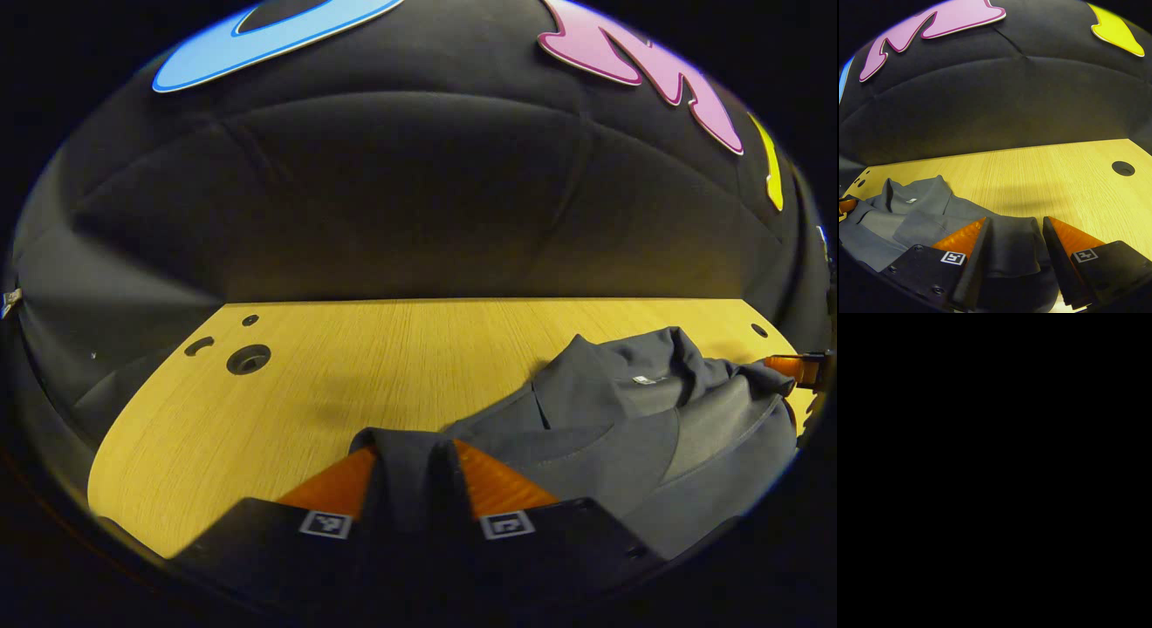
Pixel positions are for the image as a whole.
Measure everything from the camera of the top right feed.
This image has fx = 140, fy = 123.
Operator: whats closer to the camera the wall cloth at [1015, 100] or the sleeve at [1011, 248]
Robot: the sleeve
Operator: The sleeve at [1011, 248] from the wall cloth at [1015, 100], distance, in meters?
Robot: 0.269 meters
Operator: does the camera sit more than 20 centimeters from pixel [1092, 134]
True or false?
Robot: true
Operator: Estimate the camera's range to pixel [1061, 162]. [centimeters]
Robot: 26.1 centimeters
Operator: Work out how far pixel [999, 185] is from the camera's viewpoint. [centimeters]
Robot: 24.4 centimeters
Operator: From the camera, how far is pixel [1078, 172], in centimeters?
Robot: 22.5 centimeters
